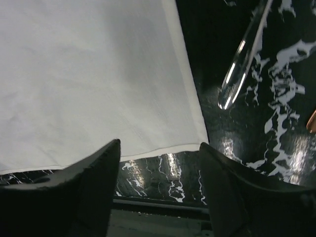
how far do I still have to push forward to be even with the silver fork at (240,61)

55 mm

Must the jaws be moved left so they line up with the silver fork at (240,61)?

nope

